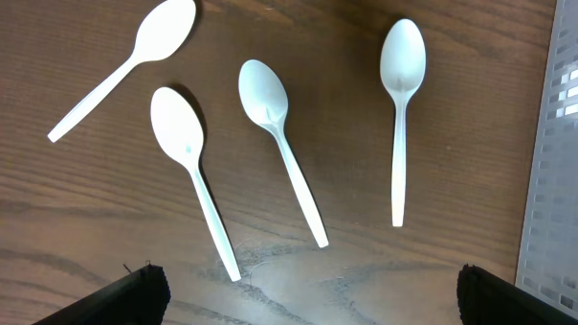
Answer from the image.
(1) If the end effector should aim straight at the white utensil at column 166, row 24, what in-plane move is needed? Round it.
Solution: left by 12 cm and up by 7 cm
(2) I need to know whether the white plastic spoon at column 403, row 56 is less than 50 cm from the hand's fingertips. Return a boolean.
Solution: true
(3) whats the distance gripper tips -> the white handle at column 213, row 220
Round it.
Solution: ~18 cm
(4) Is the gripper going to be short of the white utensil at column 166, row 24 even after moving 30 cm in the direction it points? Return a boolean.
Solution: false
